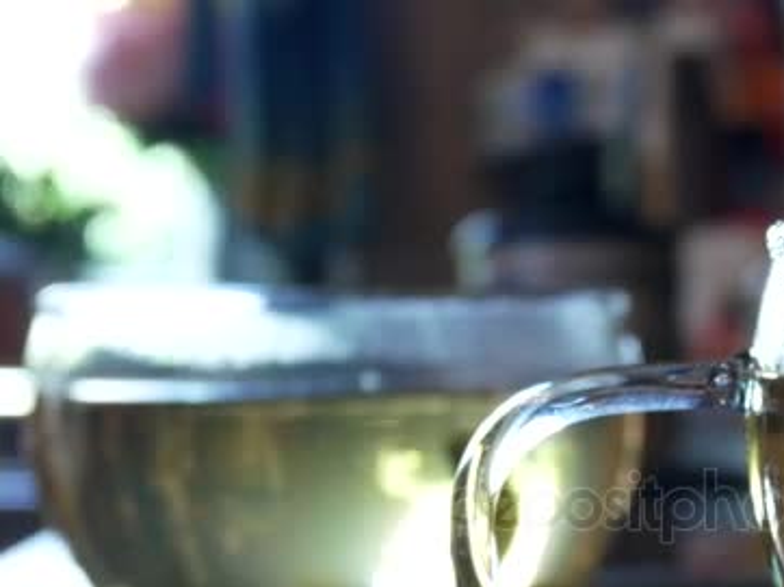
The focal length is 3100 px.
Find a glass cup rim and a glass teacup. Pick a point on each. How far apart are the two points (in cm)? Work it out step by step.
Glass cup rim: pixel (306, 299), depth ≈ 49.7 cm
Glass teacup: pixel (308, 464), depth ≈ 47.0 cm
Offset across the image ≈ 2.6 cm
Depth offset = 49.7 - 47.0 = 2.7 cm
Distance = sqrt(offset across the image^2 + depth offset^2) = sqrt(2.6^2 + 2.7^2) = 3.7 cm
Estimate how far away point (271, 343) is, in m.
0.492
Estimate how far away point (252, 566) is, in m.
0.471
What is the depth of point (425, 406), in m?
0.473
